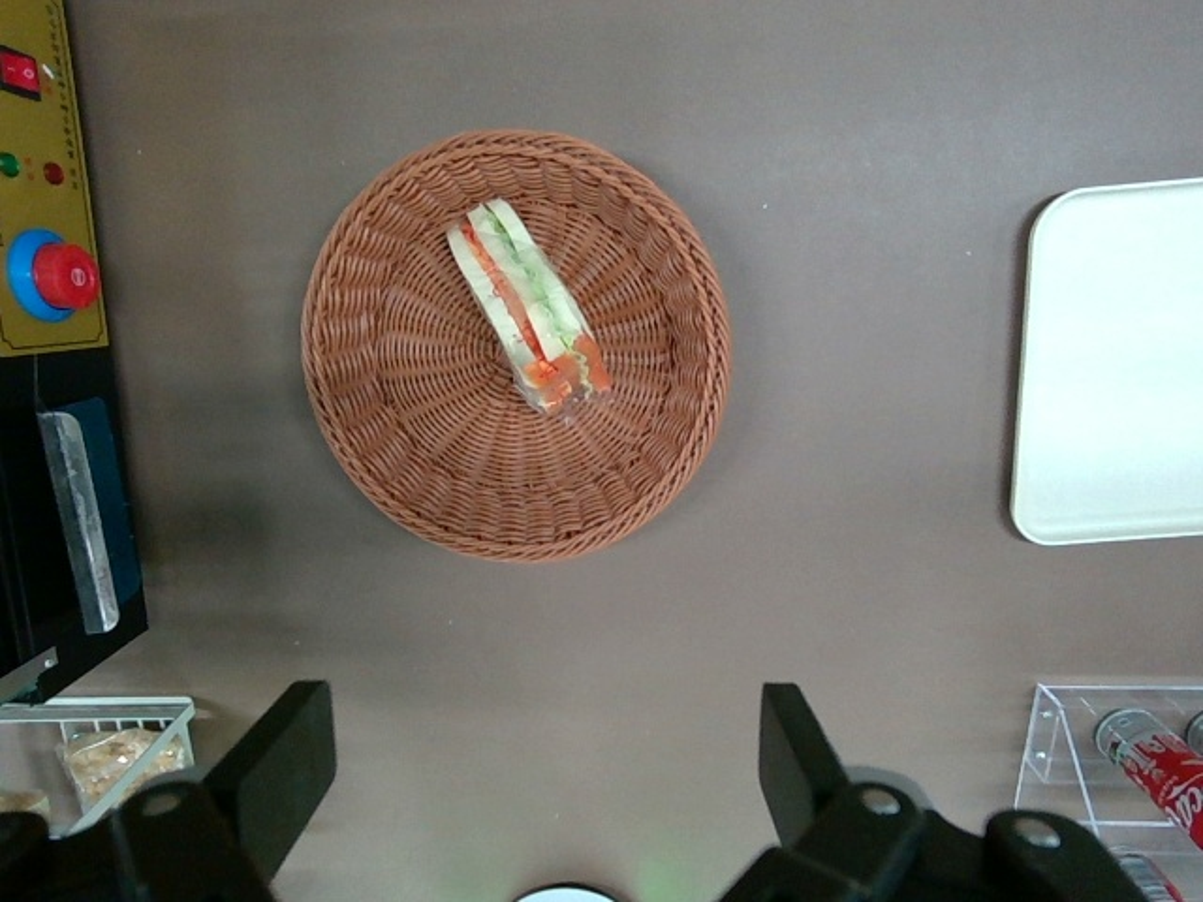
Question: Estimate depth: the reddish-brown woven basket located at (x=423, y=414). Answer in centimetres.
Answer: approx. 55.0 cm

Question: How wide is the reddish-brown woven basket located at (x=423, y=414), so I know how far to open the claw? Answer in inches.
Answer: approx. 11.4 in

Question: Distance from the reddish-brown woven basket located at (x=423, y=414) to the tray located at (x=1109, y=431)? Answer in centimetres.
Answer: approx. 52.0 cm

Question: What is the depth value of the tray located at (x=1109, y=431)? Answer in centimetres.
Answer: approx. 54.9 cm

